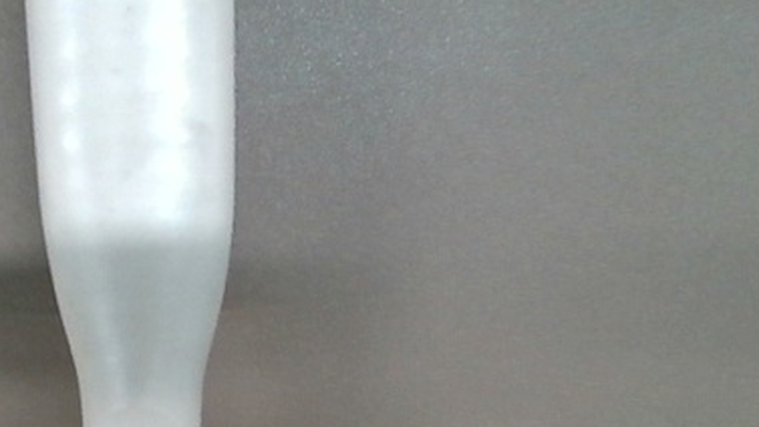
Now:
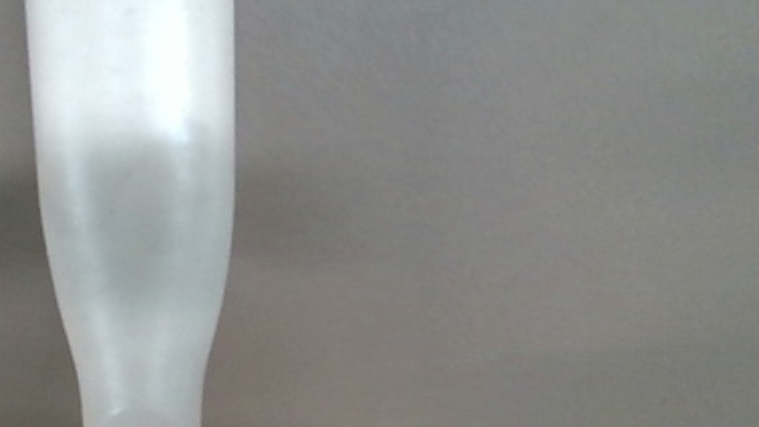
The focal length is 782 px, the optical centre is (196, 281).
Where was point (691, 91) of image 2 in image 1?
[553, 233]
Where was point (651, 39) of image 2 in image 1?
[508, 170]
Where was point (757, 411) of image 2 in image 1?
out of view
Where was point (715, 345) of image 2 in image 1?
out of view
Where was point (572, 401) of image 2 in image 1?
out of view
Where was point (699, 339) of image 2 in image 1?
out of view
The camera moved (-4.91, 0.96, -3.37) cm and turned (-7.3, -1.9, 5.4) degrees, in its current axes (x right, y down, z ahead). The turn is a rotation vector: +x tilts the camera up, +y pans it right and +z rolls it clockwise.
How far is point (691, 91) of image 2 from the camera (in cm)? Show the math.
Same point in image 1: (553, 233)
Lens distortion: small
Without the rotation = (553, 233) rotated by (7.3, 1.9, -5.4) degrees = (581, 94)
Disparity in x = 581 - 691 = -110 px
Pixels from centre = 581 - 196 = 385 px
Depth = (focal length × move right - pixels from centre × move ahead) / disparity = (782 × (-4.91) - 385 × (-3.37)) / (-110) = (-3839.62 - (-1297.45)) / (-110) = -2542.17 / (-110) = 23.1 cm
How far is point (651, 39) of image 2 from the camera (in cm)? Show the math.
Same point in image 1: (508, 170)
Lens distortion: small
Without the rotation = (508, 170) rotated by (7.3, 1.9, -5.4) degrees = (531, 32)
Disparity in x = 531 - 651 = -120 px
Pixels from centre = 531 - 196 = 335 px
Depth = (focal length × move right - pixels from centre × move ahead) / disparity = (782 × (-4.91) - 335 × (-3.37)) / (-120) = (-3839.62 - (-1128.95)) / (-120) = -2710.67 / (-120) = 22.6 cm
